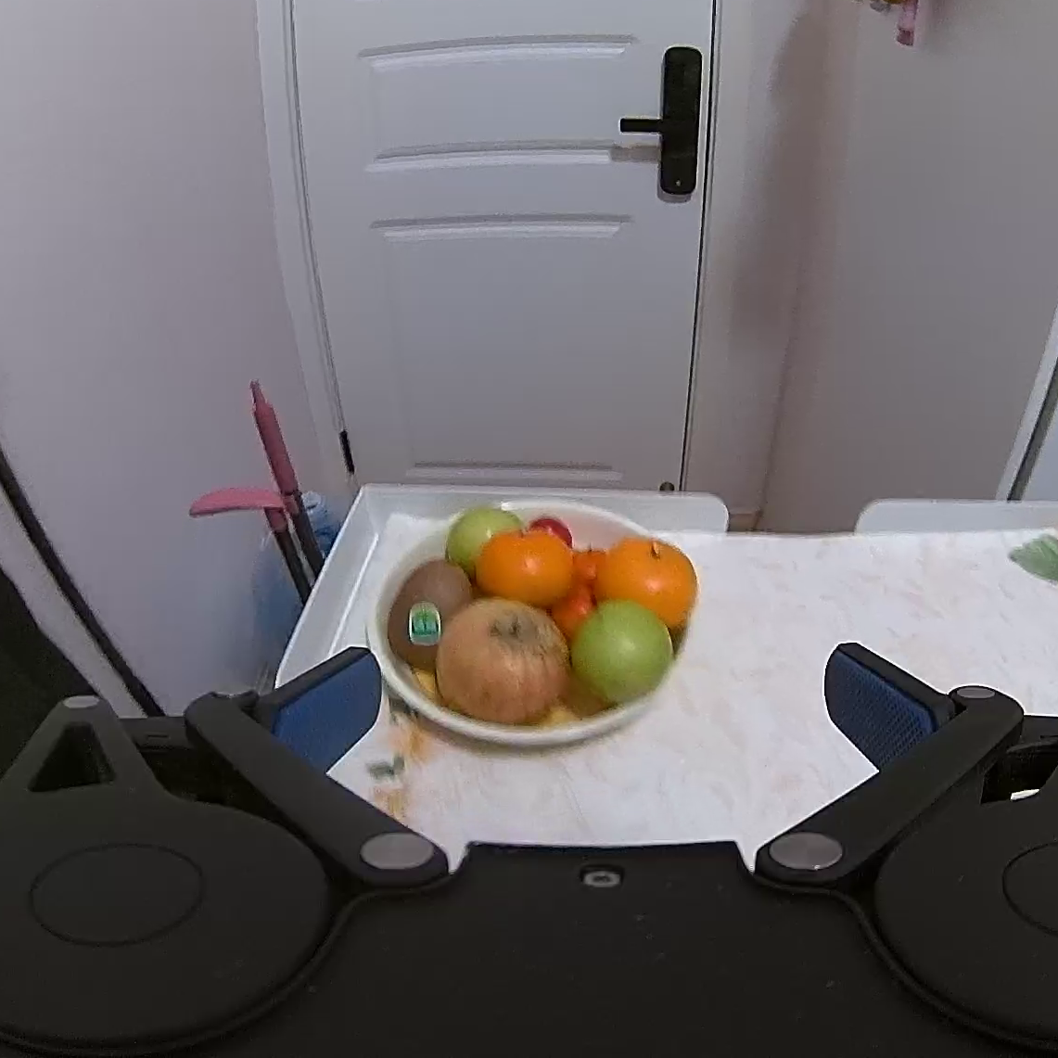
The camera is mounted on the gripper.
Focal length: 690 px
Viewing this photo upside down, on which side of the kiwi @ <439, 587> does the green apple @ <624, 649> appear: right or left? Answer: left
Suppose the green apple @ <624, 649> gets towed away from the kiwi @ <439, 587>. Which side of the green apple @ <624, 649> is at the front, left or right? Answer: right
